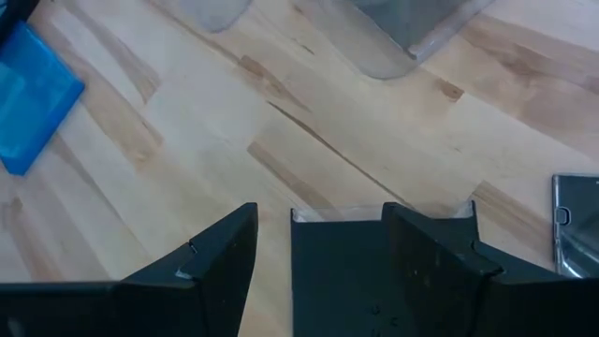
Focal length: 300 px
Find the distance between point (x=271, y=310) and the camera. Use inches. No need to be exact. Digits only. 9
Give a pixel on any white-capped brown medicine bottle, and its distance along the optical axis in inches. not in this picture
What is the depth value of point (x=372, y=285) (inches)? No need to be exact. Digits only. 8
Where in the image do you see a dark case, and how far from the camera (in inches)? (x=346, y=271), 8 inches
